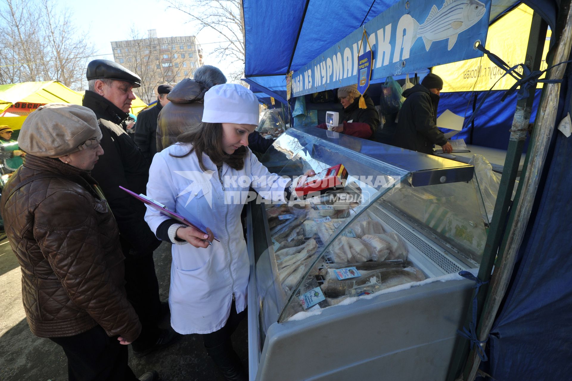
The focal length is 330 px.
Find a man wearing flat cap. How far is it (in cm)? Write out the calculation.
Pixel: (119, 201)
Opposite edges: (103, 59), (154, 348)
Size in pixels = √((154 - 103)² + (348 - 59)²) = 293 px
Physical size ≈ 153.6 cm
Distance from the camera = focal length · physical size / size in pixels = 330 · 153.6 / 293 = 173.0 cm
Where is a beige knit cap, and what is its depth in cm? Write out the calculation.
Pixel: (57, 129)
Opposite edges: (18, 139), (96, 120)
Size in pixels = √((96 - 18)² + (139 - 120)²) = 80 px
Physical size ≈ 27.4 cm
Distance from the camera = focal length · physical size / size in pixels = 330 · 27.4 / 80 = 113.0 cm
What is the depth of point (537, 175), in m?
0.839
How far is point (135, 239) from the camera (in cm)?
168.8
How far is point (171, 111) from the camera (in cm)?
189.8
